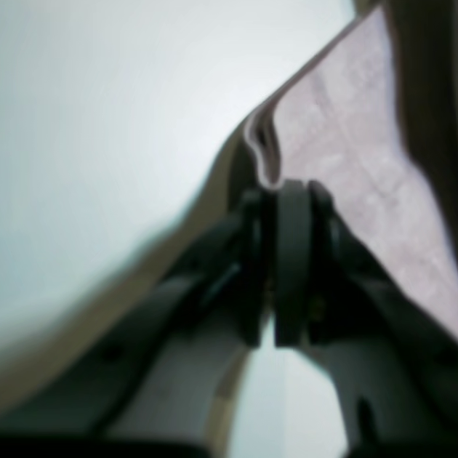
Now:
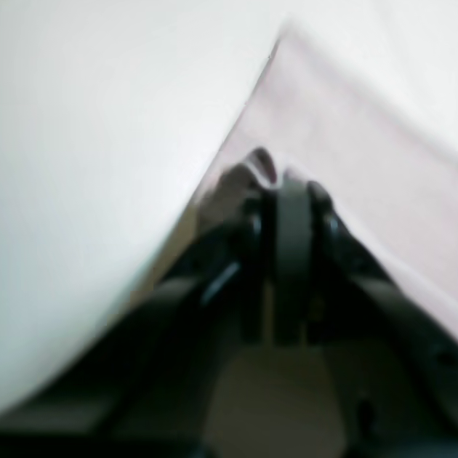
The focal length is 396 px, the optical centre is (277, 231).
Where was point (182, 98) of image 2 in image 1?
out of view
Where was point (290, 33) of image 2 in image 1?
out of view
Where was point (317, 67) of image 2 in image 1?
out of view
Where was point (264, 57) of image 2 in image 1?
out of view
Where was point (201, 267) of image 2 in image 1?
on the gripper
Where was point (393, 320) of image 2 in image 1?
on the gripper
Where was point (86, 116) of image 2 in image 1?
out of view
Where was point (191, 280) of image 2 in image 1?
on the gripper
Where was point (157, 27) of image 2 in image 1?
out of view
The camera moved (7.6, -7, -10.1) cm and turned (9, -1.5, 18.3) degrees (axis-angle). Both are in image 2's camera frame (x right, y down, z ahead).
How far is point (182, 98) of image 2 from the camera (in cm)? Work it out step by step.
Same point in image 1: out of view, so can't triangulate
Depth by eye ~ 28.1 cm
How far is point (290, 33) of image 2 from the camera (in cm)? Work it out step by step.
Same point in image 1: out of view, so can't triangulate
Depth by eye ~ 33.9 cm
